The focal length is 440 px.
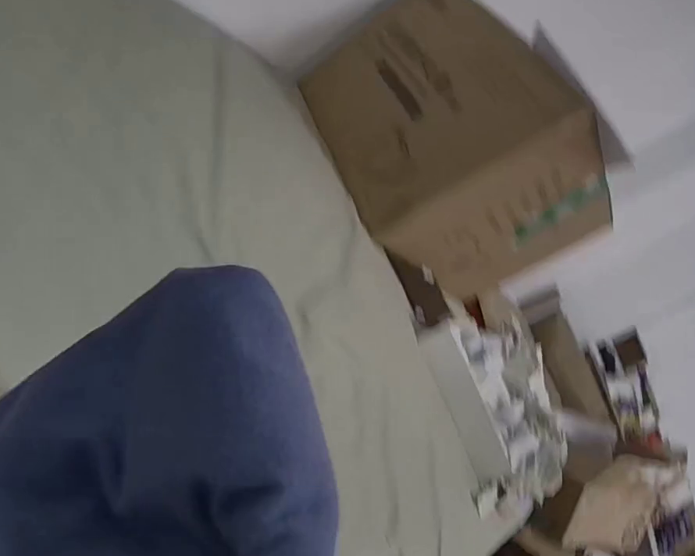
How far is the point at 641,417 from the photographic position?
2273 millimetres

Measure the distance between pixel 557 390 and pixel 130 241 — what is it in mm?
1690

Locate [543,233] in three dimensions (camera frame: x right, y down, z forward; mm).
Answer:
(470, -124, 1024)

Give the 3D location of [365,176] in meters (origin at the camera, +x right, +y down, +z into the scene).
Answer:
(0.040, -0.211, 0.914)

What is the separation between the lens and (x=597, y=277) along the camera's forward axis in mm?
2730

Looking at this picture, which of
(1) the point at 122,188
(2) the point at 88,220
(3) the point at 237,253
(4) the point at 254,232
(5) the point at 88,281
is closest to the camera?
(5) the point at 88,281

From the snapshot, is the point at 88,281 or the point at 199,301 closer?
the point at 199,301

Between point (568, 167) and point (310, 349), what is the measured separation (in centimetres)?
67.1

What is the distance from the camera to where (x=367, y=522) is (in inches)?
15.52

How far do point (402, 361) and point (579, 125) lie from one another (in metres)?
0.538

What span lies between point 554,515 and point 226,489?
53.15 inches

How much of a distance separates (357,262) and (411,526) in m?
0.433

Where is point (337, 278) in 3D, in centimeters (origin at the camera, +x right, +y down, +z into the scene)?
(-1.4, 0.0, 65.0)

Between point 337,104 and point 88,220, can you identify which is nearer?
point 88,220

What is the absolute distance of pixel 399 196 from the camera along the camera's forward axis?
2.806 ft

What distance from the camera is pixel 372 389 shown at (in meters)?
0.554

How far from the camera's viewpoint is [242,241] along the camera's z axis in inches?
19.63

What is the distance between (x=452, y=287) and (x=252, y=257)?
744 millimetres

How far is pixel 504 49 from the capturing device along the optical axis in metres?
0.814

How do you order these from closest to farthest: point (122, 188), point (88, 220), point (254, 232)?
point (88, 220) < point (122, 188) < point (254, 232)

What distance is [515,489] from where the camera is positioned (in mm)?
709

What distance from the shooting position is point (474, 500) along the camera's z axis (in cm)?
63.3
